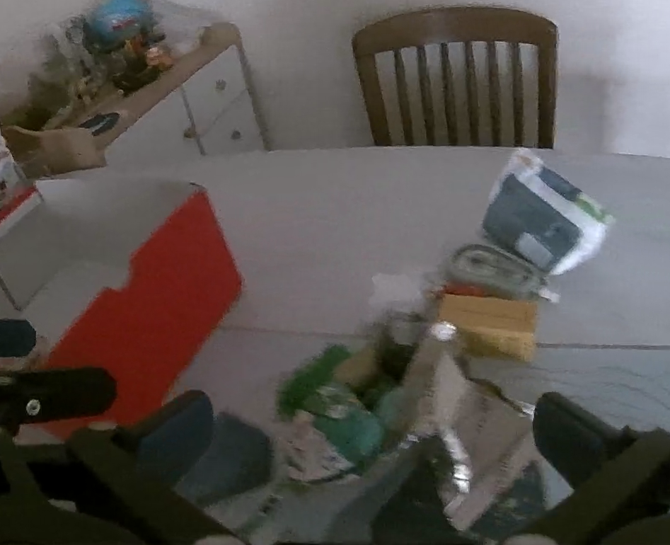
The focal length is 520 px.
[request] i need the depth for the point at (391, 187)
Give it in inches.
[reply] 21.5 inches
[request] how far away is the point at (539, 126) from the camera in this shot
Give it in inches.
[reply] 42.5 inches
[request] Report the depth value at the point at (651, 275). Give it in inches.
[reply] 14.7 inches
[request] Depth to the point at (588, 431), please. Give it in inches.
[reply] 3.7 inches
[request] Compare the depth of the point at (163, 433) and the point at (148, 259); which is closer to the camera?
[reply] the point at (163, 433)
